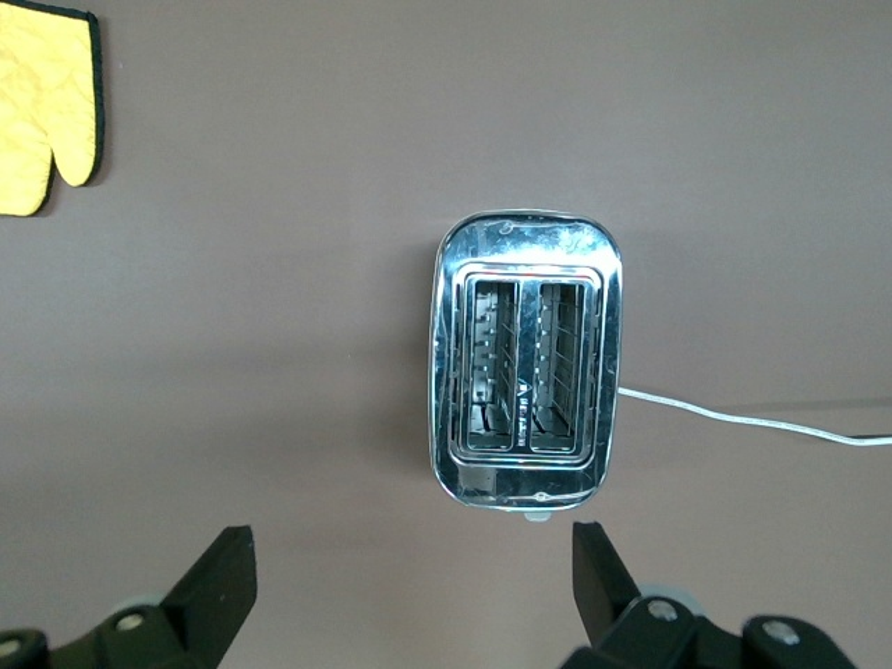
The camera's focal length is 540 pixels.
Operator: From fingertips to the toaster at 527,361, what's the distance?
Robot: 30.1 cm.
